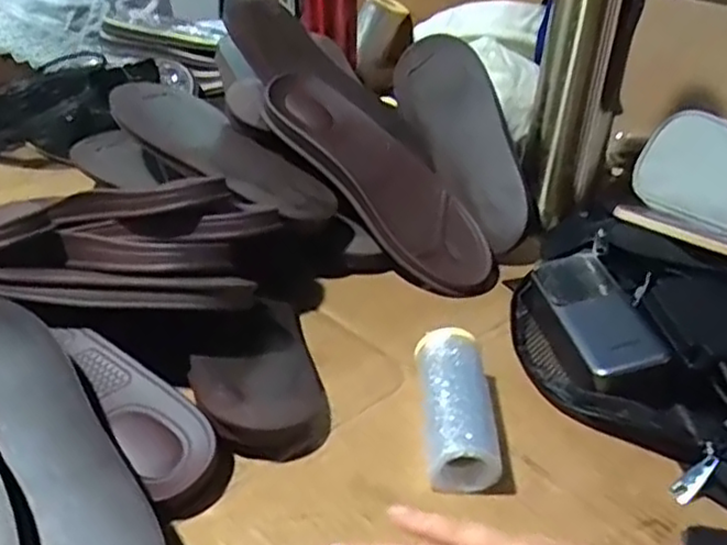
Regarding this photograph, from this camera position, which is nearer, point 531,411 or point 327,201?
point 531,411

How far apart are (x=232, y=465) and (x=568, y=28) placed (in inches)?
18.67

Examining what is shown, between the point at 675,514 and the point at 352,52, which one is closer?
the point at 675,514

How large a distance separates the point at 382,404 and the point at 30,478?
0.214 meters

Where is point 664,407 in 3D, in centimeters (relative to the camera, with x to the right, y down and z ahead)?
(21.0, 9.4, 49.3)

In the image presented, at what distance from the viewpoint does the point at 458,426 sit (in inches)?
16.52

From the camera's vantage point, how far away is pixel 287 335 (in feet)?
1.716

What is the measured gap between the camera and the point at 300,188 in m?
0.612

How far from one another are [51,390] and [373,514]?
0.198m

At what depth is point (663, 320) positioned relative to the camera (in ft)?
1.601

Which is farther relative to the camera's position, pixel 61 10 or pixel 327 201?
pixel 61 10

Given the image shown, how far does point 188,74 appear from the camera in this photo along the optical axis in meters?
0.854

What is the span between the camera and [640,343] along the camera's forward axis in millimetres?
469

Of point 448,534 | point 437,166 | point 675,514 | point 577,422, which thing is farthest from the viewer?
point 437,166

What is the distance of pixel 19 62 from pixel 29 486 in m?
0.880

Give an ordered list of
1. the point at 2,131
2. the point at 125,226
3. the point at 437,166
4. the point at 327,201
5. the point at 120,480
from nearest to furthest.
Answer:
the point at 120,480 → the point at 125,226 → the point at 327,201 → the point at 437,166 → the point at 2,131

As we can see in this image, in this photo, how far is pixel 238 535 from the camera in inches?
15.58

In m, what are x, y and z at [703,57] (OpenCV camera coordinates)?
(0.364, -0.230, 0.757)

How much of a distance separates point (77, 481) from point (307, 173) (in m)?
0.348

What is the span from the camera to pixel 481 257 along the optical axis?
0.641 metres

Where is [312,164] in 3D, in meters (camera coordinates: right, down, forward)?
(-0.045, -0.097, 0.631)

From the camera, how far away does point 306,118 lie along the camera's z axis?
64.2cm

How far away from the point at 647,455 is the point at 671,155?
1.152ft
